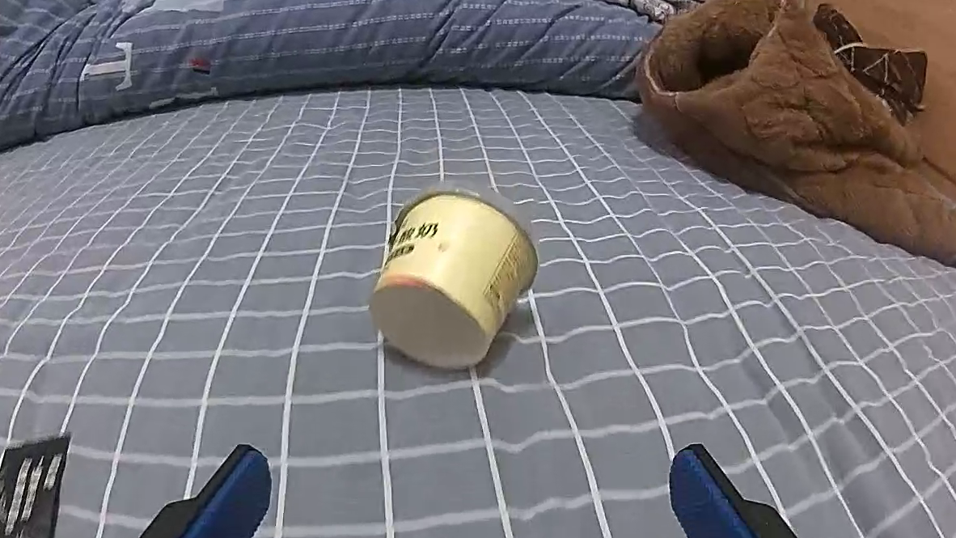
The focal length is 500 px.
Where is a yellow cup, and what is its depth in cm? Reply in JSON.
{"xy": [458, 286], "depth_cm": 23.2}
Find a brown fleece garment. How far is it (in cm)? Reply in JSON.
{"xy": [794, 112], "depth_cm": 43.1}
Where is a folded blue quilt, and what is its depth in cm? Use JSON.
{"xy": [268, 23], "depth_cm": 63.7}
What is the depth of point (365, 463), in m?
0.221
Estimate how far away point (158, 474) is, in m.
0.203
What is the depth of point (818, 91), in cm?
41.8
